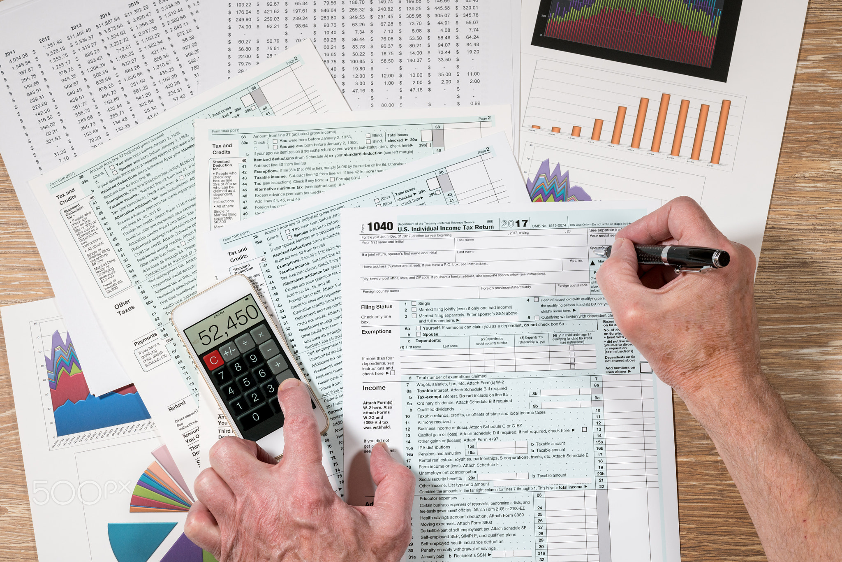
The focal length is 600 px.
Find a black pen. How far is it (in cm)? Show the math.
Position in the image: (678, 256)
Opposite edges: (593, 251), (730, 259)
Size in the image = √((730 - 593)² + (259 - 251)²) = 137 px
Actual size ≈ 7.8 cm
Distance = focal length · actual size / size in the image = 600 · 7.8 / 137 = 34.2 cm
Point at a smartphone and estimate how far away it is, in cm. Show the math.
Position in the image: (242, 359)
Opposite edges: (207, 290), (283, 450)
Size in the image = √((283 - 207)² + (450 - 290)²) = 177 px
Actual size ≈ 12.2 cm
Distance = focal length · actual size / size in the image = 600 · 12.2 / 177 = 41.4 cm
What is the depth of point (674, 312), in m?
0.356
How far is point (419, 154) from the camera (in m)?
0.437
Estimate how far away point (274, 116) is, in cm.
43.8
